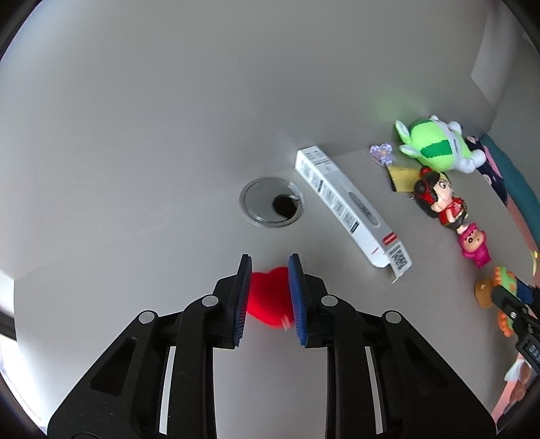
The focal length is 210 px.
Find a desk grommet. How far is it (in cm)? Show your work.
Pixel: (272, 206)
Edges: (239, 202), (302, 202)
Span in pixels = 302 - 239 = 63 px
True span ≈ 6.2 cm
Depth = focal length · true span / span in pixels = 210 · 6.2 / 63 = 20.7 cm
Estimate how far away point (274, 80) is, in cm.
14.0
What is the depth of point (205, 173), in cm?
18.3
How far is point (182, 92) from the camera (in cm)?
11.6
